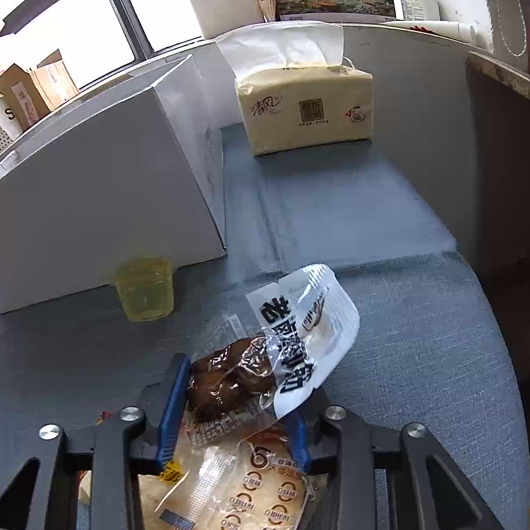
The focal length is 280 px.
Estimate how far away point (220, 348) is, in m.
0.150
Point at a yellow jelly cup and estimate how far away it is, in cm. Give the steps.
Pixel: (144, 289)
Opposite edges: (139, 259), (151, 320)
Apparent size = sqrt((151 - 139)^2 + (320 - 259)^2) = 62 px
Physical size: about 3.9 cm
Distance from the camera = focal length * physical size / apparent size = 280 * 3.9 / 62 = 17.6 cm
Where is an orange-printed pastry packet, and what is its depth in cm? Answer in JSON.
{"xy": [244, 506], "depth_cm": 7.9}
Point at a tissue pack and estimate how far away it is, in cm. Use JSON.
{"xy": [308, 109], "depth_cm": 21.5}
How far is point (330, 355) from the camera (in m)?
0.081
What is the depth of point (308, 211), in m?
0.194
